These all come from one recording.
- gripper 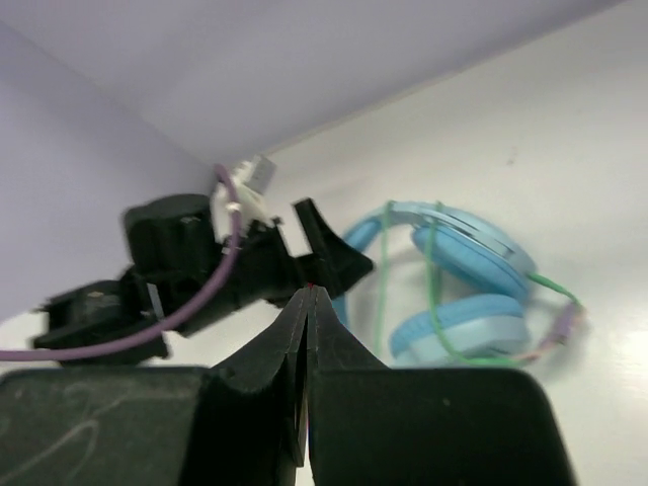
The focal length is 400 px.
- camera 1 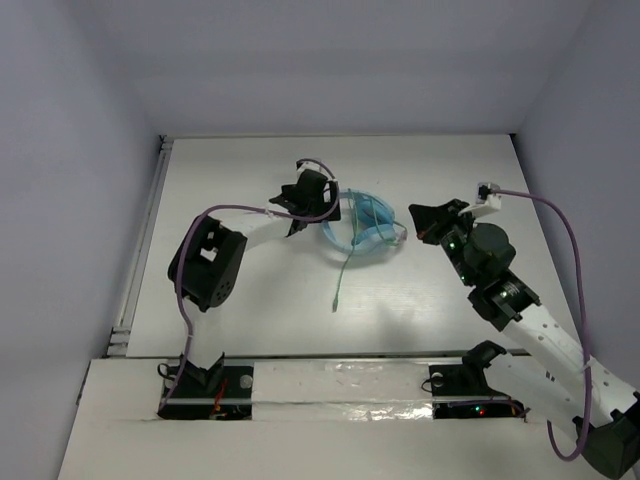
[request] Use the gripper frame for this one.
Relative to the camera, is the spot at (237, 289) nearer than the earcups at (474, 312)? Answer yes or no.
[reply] no
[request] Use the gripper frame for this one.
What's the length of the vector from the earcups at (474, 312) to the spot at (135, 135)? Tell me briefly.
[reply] A string stretched from the earcups at (474, 312) to the spot at (135, 135) would measure 82.0 cm.
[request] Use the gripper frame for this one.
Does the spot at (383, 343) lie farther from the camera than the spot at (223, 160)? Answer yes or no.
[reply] no
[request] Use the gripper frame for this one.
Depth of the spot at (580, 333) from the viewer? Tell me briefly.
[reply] The z-distance from the camera to the spot at (580, 333) is 32.8 cm.
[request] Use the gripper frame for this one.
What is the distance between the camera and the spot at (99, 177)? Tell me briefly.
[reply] The estimated depth of the spot at (99, 177) from the camera is 79.5 cm.
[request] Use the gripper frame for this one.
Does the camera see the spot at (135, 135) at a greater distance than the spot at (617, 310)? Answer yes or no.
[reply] yes
